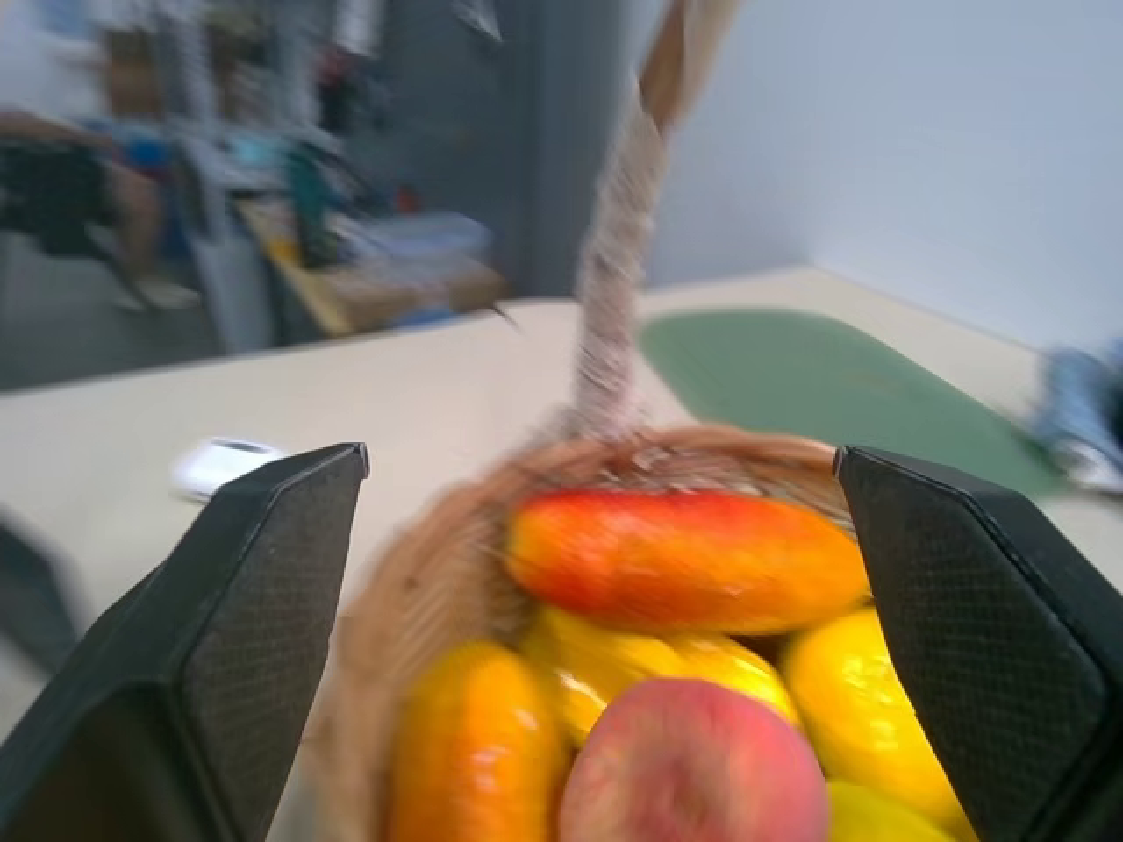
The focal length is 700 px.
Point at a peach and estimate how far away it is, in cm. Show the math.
Location: (693, 763)
Edge pixels: (574, 761), (815, 761)
Apparent size = 815 - 574 = 241 px
True size ≈ 5.5 cm
Distance = focal length · true size / apparent size = 700 · 5.5 / 241 = 16.0 cm
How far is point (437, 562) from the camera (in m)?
0.20
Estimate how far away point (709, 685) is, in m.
0.17
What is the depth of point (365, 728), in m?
0.16
